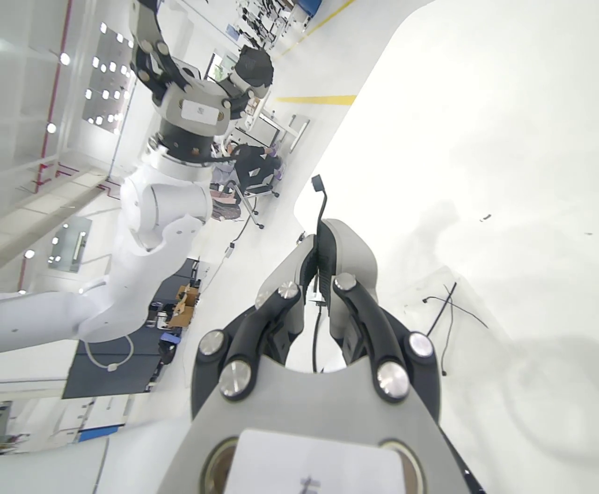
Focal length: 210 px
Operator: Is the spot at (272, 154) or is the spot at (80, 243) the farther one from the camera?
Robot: spot at (80, 243)
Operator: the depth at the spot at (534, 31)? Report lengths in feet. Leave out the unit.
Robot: 0.9
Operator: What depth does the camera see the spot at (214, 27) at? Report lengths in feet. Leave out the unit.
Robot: 16.4
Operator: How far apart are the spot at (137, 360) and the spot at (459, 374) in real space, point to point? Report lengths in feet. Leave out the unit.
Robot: 17.8
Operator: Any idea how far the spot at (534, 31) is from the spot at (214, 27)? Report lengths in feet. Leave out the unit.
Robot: 23.4
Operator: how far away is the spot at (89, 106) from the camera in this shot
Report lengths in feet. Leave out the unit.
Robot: 15.2
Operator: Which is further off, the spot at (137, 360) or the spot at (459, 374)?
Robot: spot at (137, 360)
